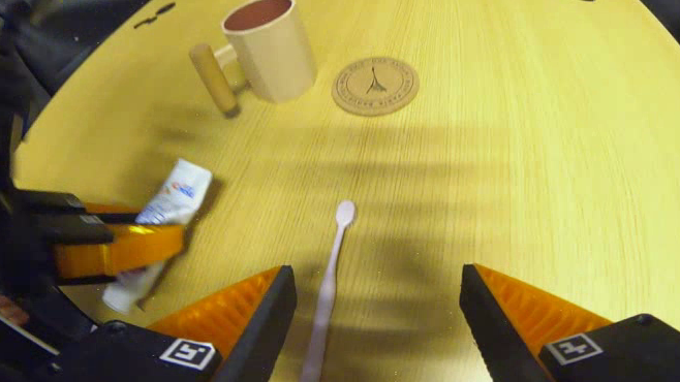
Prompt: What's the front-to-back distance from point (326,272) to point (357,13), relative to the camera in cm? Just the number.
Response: 16.5

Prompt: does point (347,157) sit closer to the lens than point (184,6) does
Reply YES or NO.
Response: YES.

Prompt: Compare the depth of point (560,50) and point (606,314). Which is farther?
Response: point (560,50)

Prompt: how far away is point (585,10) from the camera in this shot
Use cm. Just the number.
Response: 31.3

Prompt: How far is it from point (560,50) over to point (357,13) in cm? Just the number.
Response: 27.9

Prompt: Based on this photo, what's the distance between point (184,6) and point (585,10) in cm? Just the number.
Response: 73.1

